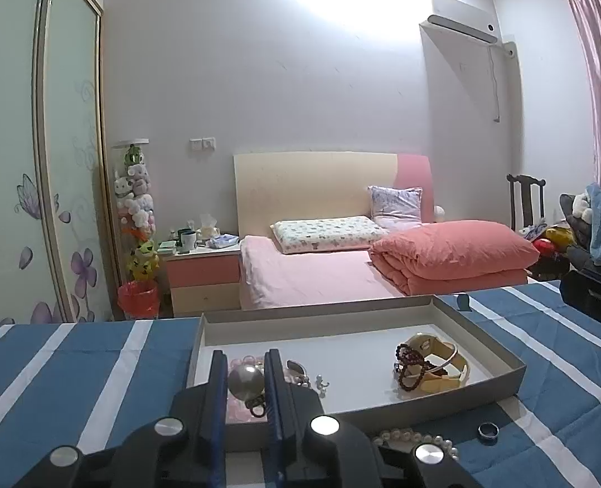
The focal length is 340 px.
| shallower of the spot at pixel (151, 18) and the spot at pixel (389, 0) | The spot at pixel (151, 18). |
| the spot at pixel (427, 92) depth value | 2.4 m. |
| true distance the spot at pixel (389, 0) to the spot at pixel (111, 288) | 3.0 m. |
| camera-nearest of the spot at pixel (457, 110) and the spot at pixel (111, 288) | The spot at pixel (111, 288). |
